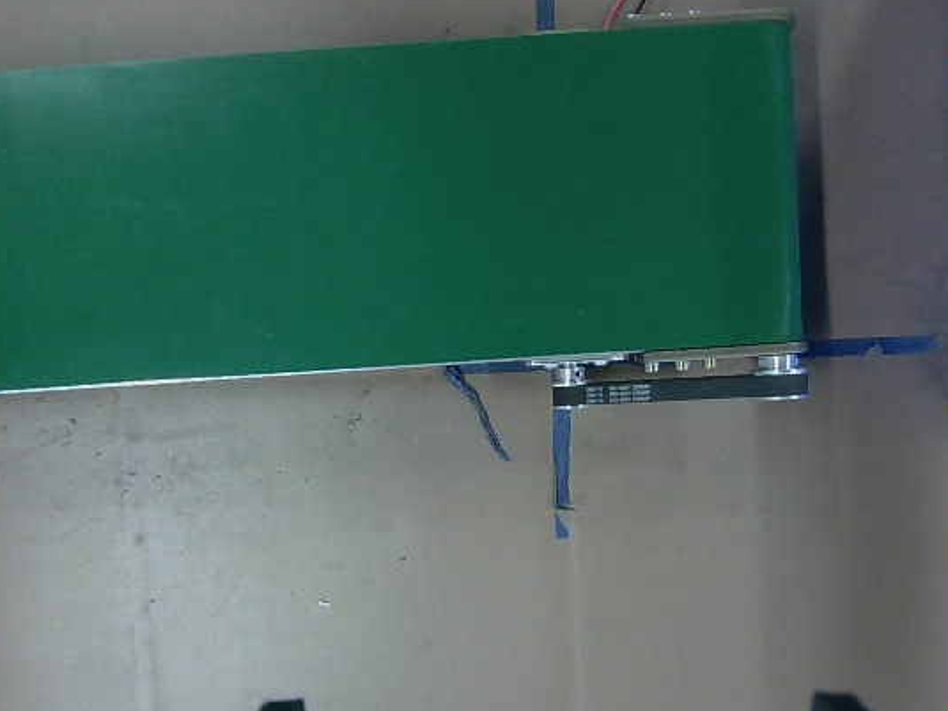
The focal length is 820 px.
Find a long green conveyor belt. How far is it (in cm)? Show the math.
Position in the image: (578, 192)
Edge pixels: (345, 50), (365, 365)
Size in the image = sqrt((365 - 345)**2 + (365 - 50)**2) = 316 px
Physical size ~ 14.7 cm
Distance = focal length * physical size / size in the image = 820 * 14.7 / 316 = 38.1 cm
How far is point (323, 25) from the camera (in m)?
0.45
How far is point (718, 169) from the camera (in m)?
0.39
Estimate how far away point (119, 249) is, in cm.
39.1
